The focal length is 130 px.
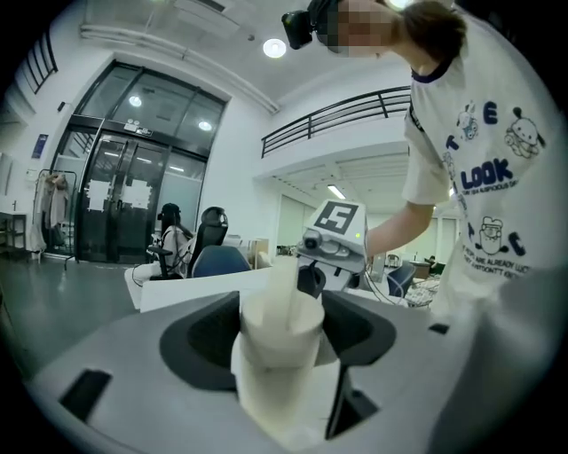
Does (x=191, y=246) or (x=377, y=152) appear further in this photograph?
(x=377, y=152)

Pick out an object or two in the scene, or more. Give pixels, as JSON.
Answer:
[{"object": "container", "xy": [280, 346]}]

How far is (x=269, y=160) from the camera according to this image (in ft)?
9.912

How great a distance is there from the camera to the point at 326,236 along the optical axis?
179 mm

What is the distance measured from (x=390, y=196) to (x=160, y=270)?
18.062ft

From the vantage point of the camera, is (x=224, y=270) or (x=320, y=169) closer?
(x=224, y=270)

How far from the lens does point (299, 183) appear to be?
13.879 feet

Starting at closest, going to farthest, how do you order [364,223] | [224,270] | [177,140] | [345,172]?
[364,223], [224,270], [177,140], [345,172]

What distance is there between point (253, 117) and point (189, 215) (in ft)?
10.697

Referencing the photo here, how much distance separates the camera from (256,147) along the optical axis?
341.6 cm

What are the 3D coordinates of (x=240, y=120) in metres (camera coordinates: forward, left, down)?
(2.952, 1.127, -2.877)

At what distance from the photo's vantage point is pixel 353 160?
2434 millimetres

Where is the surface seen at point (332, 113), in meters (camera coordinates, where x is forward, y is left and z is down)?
(2.162, -1.035, -2.318)

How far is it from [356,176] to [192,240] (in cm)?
359.0

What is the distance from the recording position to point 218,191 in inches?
109.61

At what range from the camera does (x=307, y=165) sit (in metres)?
2.564

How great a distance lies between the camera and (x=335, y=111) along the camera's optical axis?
218.7 cm

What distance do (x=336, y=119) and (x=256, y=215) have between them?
2959 millimetres
